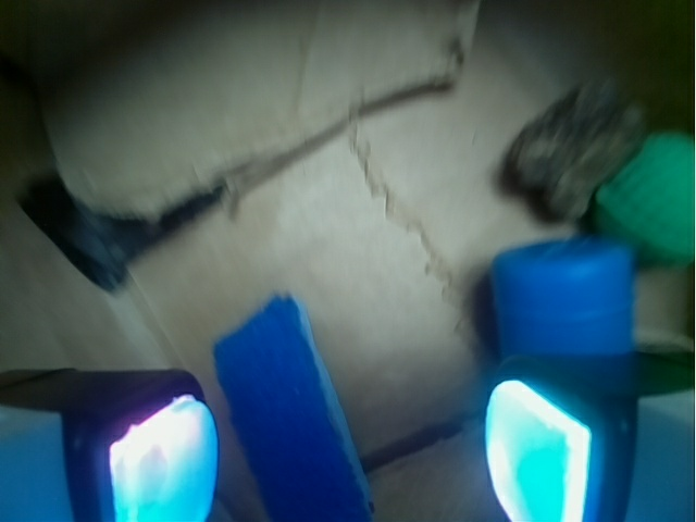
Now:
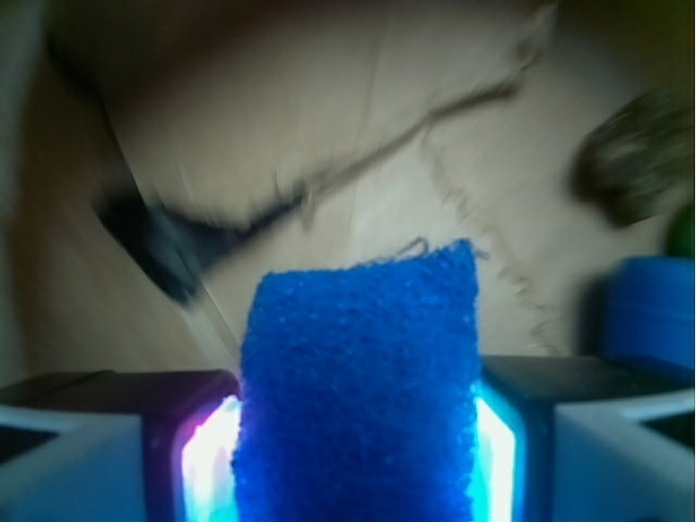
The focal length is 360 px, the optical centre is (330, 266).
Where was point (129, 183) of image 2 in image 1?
[57, 174]
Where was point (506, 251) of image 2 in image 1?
[431, 247]
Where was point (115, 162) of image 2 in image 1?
[44, 150]
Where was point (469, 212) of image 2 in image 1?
[396, 207]
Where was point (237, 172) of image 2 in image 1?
[163, 161]
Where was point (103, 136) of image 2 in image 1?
[33, 124]
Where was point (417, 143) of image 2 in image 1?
[348, 133]
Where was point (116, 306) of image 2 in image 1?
[39, 296]
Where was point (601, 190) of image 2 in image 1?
[528, 187]
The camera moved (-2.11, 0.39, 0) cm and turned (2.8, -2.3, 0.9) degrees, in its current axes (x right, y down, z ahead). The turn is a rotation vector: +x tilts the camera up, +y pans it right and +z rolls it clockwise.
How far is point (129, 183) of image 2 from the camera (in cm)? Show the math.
In image 1: (57, 174)
Lens distortion: too large to triangulate
Depth by eye ≈ 12.8 cm
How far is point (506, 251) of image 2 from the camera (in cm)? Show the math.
In image 1: (431, 247)
Lens distortion: small
Corrected for the turn = (431, 247) rotated by (-2.8, 2.3, -0.9) degrees = (446, 263)
Shift in x = 446 − 506 = -60 px
Pixels from centre = 446 − 330 = 116 px
Depth = (focal length × move right − pixels from centre × move ahead) ÷ shift = (360 × (-2.11) − 116 × 0) ÷ (-60) = (-759.6 − 0) ÷ (-60) = -759.6 ÷ (-60) = 12.7 cm
